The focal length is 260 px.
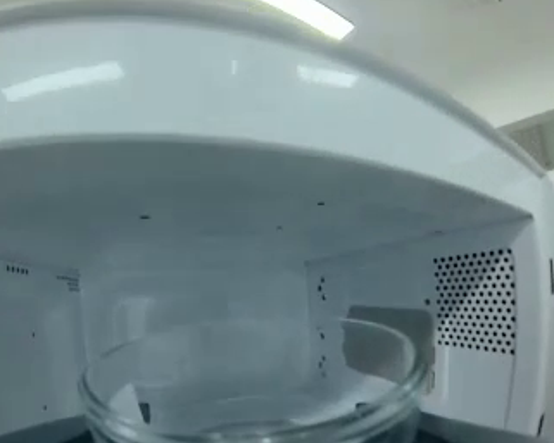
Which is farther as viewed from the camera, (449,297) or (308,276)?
(308,276)

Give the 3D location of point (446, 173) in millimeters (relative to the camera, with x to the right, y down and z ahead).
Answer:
(54, -17, 79)

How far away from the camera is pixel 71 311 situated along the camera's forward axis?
0.672 ft

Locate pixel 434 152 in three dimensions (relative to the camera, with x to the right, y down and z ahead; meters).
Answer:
(0.049, -0.023, 0.077)

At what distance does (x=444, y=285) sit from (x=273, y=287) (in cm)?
21.3

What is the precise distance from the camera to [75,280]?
220 mm

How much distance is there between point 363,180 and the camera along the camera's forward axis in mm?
84

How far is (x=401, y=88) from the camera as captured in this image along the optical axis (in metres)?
0.076

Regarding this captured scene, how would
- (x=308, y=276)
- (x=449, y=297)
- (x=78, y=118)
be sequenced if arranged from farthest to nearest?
(x=308, y=276) → (x=449, y=297) → (x=78, y=118)

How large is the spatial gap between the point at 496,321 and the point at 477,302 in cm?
1.8

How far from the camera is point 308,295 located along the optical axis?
1.149 feet

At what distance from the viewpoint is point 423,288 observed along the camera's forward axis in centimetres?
18.7

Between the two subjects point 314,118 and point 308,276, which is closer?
point 314,118

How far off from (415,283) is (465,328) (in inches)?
2.10

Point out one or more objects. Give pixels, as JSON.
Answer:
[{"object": "cup", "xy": [252, 435]}]

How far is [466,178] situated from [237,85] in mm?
82

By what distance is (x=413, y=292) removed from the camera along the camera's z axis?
196 millimetres

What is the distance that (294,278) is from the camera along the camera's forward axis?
0.350 meters
